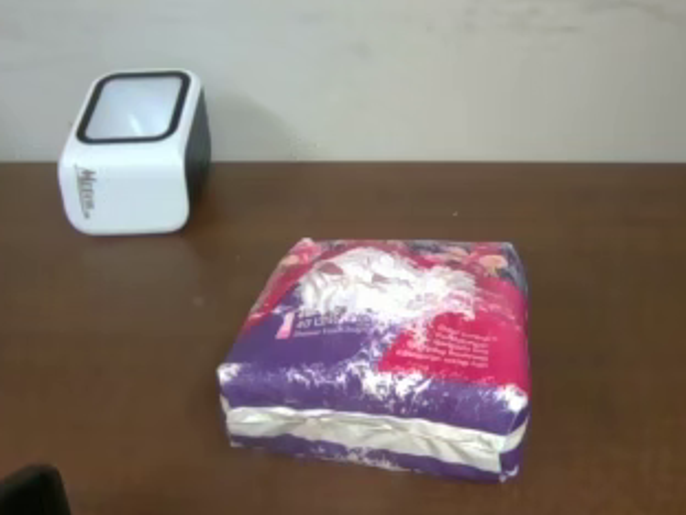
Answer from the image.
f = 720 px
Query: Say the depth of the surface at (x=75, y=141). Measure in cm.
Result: 53.2 cm
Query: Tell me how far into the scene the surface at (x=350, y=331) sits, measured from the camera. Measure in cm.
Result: 31.1 cm
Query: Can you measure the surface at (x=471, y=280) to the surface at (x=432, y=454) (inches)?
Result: 3.3 in
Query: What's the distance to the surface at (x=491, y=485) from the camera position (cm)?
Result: 31.0 cm
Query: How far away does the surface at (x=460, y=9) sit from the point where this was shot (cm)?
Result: 55.8 cm
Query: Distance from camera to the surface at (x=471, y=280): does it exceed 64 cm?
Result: no
